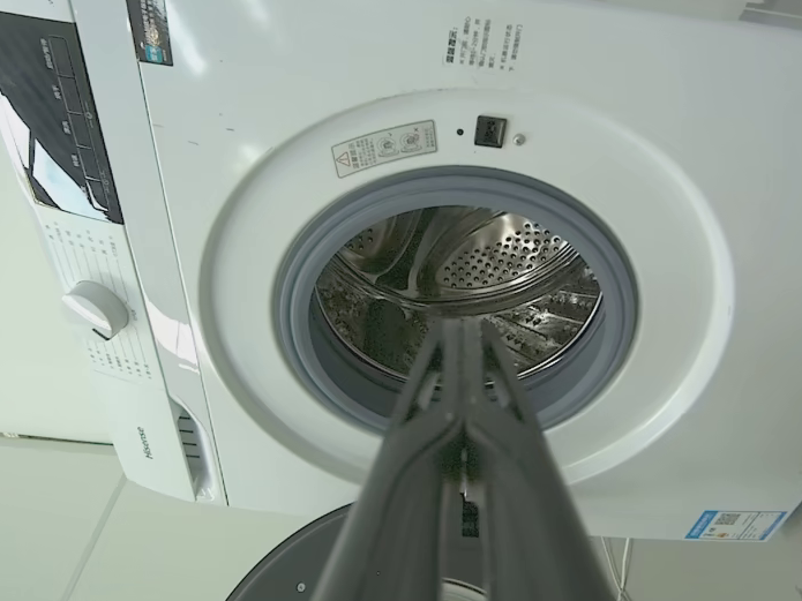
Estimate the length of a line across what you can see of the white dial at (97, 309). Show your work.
True size ≈ 5.3 cm
Opposite edges: (73, 286), (118, 330)
Size in pixels = √((118 − 73)² + (330 − 286)²) = 63 px
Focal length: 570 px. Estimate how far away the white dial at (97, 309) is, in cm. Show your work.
Distance = focal length × true size / size in pixels = 570 × 5.3 / 63 = 48.0 cm
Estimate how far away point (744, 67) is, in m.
0.378
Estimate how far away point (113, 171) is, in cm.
43.4
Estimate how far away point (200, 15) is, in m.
0.362
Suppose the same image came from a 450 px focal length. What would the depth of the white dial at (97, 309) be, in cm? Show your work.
Distance = focal length × true size / size in pixels = 450 × 5.3 / 63 = 37.9 cm
